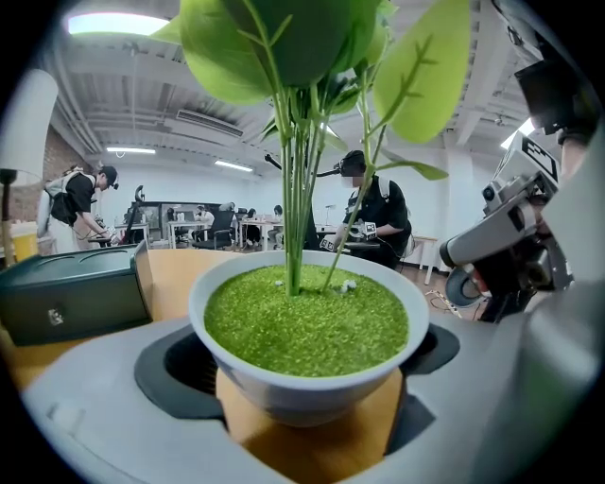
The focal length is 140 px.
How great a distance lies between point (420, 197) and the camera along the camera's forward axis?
2467 millimetres

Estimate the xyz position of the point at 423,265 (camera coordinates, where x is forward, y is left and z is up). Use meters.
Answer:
(2.633, -2.564, -0.510)

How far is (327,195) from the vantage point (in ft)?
11.75

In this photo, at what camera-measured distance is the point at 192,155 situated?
10.789 ft

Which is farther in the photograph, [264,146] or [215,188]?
[215,188]

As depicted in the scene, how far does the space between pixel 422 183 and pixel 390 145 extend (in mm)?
1090

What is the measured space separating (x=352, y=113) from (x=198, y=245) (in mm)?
3495

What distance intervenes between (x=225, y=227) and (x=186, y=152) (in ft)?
11.28

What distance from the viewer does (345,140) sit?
3072mm

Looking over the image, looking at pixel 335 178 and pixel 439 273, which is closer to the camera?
pixel 439 273

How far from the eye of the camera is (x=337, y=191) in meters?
3.43

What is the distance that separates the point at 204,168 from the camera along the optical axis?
12.188 ft

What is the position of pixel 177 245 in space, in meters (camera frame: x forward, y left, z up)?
(3.261, 3.659, -0.093)

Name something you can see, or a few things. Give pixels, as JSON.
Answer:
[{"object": "white bowl-shaped pot", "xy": [308, 331]}]

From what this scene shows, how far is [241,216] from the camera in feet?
12.91

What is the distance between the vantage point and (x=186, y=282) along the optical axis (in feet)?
0.69

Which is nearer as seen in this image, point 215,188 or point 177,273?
point 177,273

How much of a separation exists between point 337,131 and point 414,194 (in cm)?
220.6
